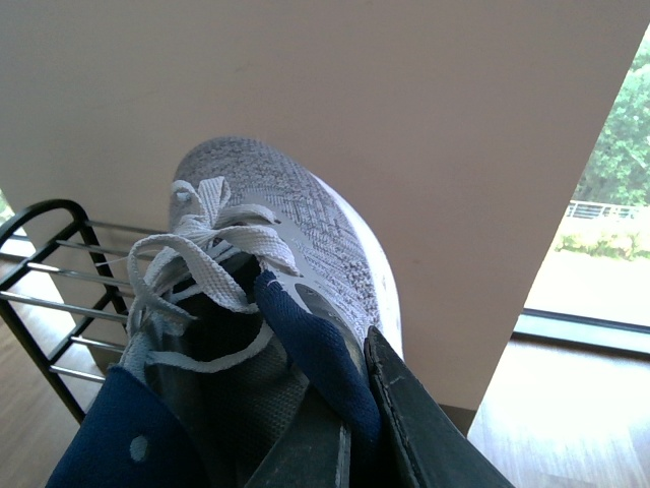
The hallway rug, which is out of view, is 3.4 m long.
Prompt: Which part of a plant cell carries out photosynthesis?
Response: The chloroplast

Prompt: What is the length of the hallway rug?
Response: 3.4 m

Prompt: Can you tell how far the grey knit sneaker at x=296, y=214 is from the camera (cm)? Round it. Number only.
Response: 15

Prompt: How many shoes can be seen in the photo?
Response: Just one

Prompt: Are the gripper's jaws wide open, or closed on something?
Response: Closed on the shoe

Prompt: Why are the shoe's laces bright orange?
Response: They aren't orange; they're white.

